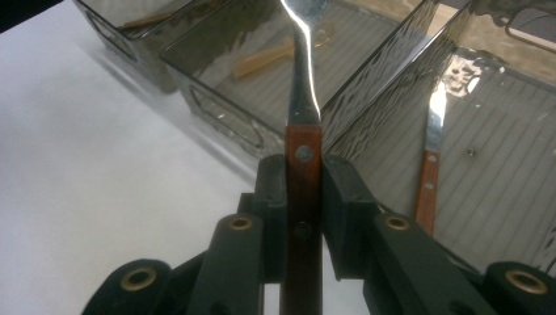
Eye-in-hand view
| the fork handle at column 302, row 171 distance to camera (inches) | 3 |
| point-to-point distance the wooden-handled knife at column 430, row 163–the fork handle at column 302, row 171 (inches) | 8 |
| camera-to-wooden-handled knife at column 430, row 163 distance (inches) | 10 |
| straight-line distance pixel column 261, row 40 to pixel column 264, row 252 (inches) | 13 |
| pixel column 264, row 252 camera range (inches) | 3 |
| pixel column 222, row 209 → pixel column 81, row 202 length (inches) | 5 |
